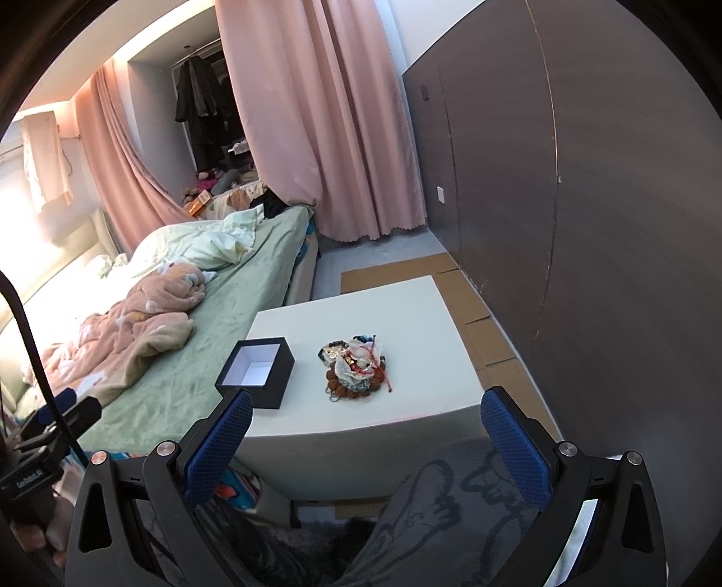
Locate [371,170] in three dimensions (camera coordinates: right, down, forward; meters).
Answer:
(0.038, -0.907, 1.641)

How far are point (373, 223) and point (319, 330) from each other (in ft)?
4.78

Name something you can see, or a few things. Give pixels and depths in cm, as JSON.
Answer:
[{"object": "bed", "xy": [253, 271], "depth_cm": 92.4}]

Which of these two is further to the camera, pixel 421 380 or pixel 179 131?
pixel 179 131

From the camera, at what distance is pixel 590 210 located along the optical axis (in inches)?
15.93

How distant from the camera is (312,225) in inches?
69.17

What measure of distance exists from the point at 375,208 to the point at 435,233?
0.46 m

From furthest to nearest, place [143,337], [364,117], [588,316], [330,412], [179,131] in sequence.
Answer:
[179,131], [364,117], [143,337], [588,316], [330,412]

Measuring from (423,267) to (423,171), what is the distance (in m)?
0.68

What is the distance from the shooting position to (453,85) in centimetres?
80.0

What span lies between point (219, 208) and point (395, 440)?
207.2 centimetres

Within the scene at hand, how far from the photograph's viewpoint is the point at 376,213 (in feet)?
6.06

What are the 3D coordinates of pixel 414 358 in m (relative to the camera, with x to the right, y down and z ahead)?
(0.080, 0.078, 0.444)

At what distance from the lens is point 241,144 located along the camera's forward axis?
1624 millimetres

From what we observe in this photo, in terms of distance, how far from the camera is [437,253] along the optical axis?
5.525 feet

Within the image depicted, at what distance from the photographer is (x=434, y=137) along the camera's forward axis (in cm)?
125.7

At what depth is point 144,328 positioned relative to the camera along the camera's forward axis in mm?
634

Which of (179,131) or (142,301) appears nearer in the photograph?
(142,301)
